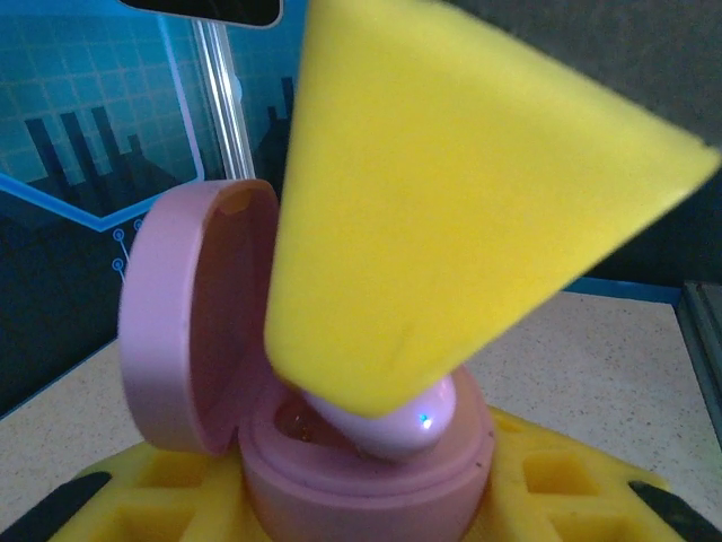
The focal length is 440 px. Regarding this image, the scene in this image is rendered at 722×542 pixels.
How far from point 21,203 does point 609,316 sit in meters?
0.733

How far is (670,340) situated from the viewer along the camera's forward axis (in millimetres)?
504

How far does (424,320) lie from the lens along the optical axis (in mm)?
37

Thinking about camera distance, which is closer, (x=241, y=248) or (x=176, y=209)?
(x=176, y=209)

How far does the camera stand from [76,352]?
595 millimetres

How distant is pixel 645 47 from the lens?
1.20 inches

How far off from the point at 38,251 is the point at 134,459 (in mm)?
598

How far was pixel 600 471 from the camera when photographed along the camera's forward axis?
0.061 metres

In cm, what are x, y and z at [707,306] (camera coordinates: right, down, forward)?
(43.9, 4.6, 54.9)

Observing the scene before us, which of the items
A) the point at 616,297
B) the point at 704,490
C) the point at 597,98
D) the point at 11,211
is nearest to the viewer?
the point at 597,98

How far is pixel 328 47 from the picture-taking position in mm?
31

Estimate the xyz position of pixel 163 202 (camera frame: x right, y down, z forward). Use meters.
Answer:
(-0.025, -0.008, 0.055)

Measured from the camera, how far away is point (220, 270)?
73 millimetres

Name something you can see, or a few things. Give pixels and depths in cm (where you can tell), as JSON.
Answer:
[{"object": "pink earbud", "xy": [389, 420]}, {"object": "pink charging case", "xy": [361, 491], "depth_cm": 5.1}]

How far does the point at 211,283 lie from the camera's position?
2.76 inches

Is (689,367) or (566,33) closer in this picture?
(566,33)

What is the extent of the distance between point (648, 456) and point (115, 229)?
687 millimetres

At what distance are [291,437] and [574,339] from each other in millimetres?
532
